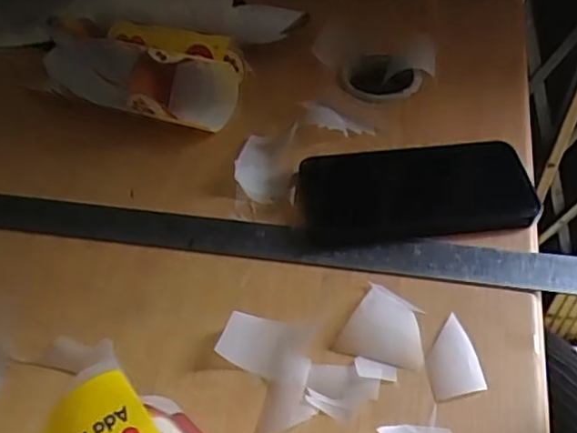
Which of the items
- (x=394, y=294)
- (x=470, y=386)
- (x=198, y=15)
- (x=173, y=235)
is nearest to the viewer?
(x=470, y=386)

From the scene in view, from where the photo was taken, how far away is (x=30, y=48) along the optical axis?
0.55 m

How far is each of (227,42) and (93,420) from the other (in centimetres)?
32.5

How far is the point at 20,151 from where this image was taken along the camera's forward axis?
1.615 feet

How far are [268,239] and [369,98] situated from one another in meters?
0.16

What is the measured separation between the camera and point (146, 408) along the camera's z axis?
0.28 metres

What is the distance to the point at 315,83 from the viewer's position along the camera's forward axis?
0.51m

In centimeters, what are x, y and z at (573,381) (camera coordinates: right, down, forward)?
(25.5, 14.8, 55.3)

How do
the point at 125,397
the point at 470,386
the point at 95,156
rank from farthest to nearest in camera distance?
the point at 95,156, the point at 470,386, the point at 125,397

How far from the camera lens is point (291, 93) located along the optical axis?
505 mm

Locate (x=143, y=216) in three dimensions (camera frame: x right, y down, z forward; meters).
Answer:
(-0.101, 0.000, 0.428)

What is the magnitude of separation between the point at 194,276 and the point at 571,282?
0.23 meters

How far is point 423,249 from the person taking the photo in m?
0.40

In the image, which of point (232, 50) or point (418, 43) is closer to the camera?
point (232, 50)

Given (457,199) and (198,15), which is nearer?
(457,199)

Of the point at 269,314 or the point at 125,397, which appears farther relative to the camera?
the point at 269,314

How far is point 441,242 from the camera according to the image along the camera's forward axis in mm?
405

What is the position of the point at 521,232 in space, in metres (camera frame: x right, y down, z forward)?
(0.154, 0.011, 0.410)

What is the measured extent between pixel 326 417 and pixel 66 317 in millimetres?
172

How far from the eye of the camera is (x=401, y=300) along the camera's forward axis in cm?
37.6

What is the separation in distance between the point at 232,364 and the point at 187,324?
0.04 m

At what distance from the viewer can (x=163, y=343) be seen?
0.36m

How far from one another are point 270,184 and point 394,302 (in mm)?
129
